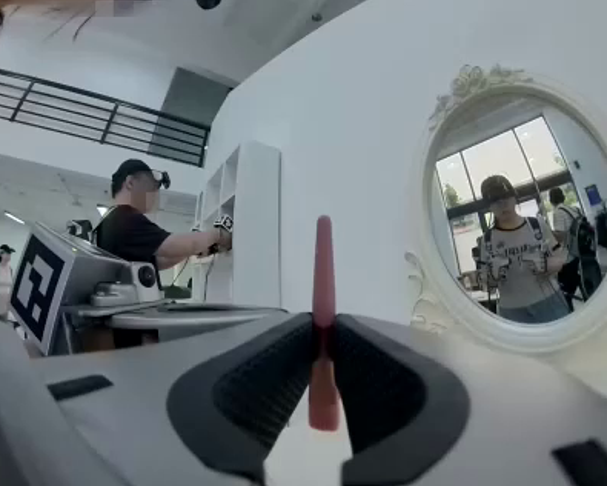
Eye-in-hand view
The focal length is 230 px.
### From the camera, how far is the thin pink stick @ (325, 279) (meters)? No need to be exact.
0.12 meters

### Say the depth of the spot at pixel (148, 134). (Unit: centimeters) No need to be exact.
309 centimeters

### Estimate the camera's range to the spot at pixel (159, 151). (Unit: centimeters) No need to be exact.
319 centimeters

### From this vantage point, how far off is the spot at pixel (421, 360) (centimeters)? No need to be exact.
7 centimeters

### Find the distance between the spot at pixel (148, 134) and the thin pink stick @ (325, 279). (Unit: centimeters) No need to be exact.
420 centimeters

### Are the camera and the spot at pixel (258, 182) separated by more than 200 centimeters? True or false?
false

